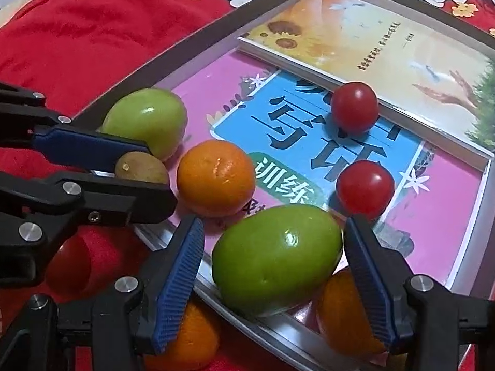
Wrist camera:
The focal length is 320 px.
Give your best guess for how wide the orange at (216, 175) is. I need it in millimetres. About 37 millimetres across.
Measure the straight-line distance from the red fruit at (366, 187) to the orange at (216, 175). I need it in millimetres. That's roughly 70 millimetres.
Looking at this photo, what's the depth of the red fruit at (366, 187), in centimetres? The depth is 14.5 centimetres.
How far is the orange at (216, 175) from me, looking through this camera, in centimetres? Looks like 13.8 centimetres.
